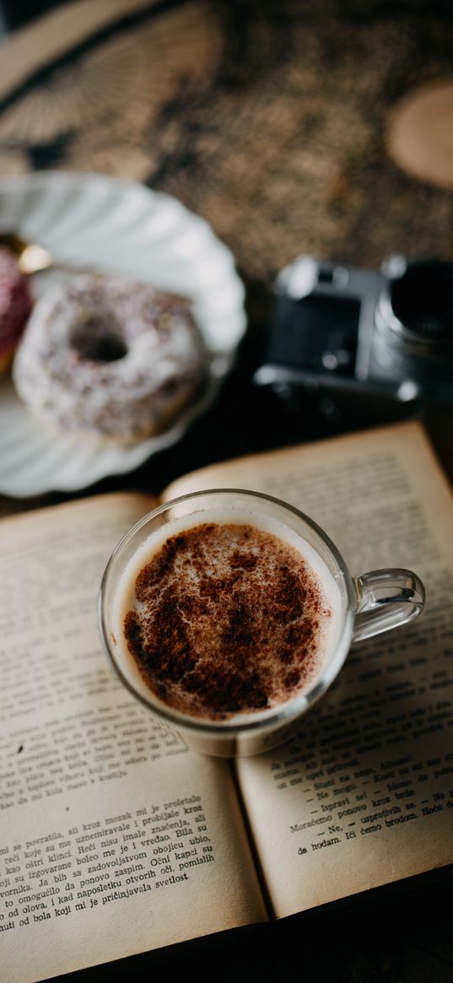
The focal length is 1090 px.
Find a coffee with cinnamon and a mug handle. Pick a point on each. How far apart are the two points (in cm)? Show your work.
Coffee with cinnamon: pixel (226, 615), depth ≈ 38.8 cm
Mug handle: pixel (386, 601), depth ≈ 38.0 cm
Gap in the image plane ≈ 5.6 cm
Depth gap = 38.8 − 38.0 = 0.8 cm
Straight-line distance = √(gap in the image plane² + depth gap²) = √(5.6² + 0.8²) = 5.7 cm
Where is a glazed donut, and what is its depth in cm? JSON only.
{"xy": [109, 359], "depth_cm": 50.8}
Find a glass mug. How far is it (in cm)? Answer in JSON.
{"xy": [293, 527], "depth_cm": 40.2}
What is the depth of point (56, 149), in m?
0.570
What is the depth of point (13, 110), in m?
0.573
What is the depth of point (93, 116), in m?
0.576
